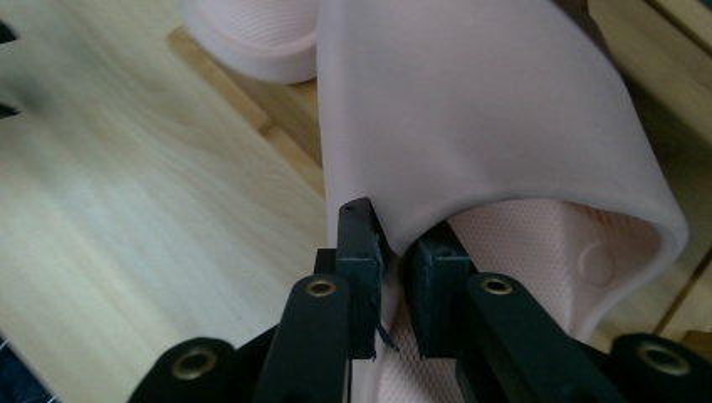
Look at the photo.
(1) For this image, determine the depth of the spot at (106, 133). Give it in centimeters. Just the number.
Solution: 37.6
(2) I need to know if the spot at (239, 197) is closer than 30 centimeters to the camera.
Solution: no
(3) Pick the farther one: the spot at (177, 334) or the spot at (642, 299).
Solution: spot at (177, 334)
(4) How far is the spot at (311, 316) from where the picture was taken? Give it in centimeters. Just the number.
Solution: 6.2
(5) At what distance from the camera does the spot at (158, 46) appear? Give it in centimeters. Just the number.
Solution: 39.8
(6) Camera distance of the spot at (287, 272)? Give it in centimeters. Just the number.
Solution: 36.5
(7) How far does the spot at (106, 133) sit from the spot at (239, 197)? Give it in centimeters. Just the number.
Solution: 15.4
